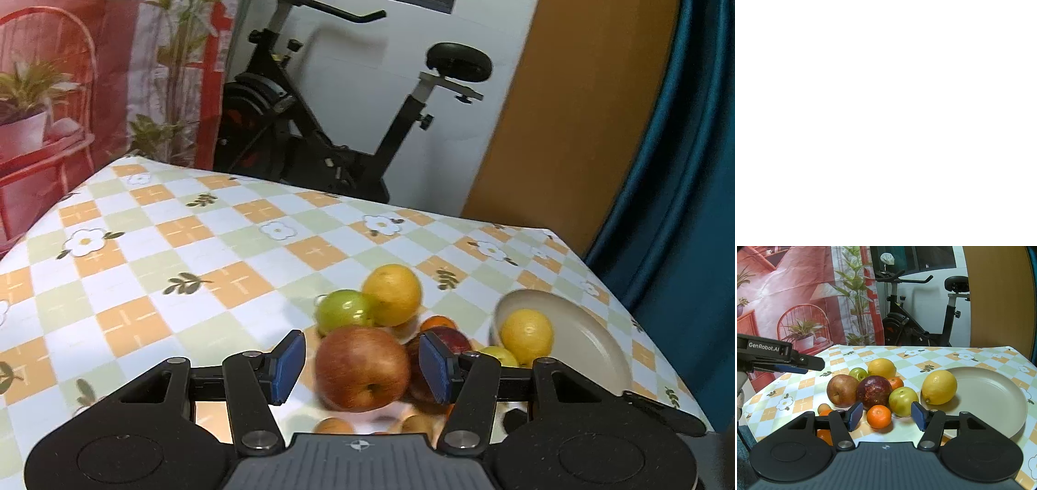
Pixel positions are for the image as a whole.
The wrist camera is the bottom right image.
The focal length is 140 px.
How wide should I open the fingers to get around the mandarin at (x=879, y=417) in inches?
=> 1.5 inches wide.
